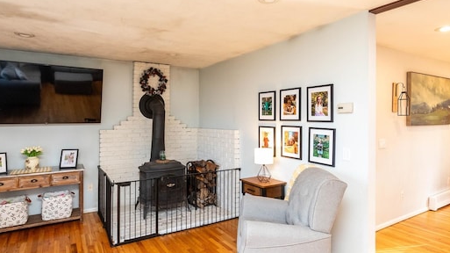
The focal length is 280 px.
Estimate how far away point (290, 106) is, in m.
3.38
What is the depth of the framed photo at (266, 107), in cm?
377.1
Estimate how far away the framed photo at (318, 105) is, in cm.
297.9
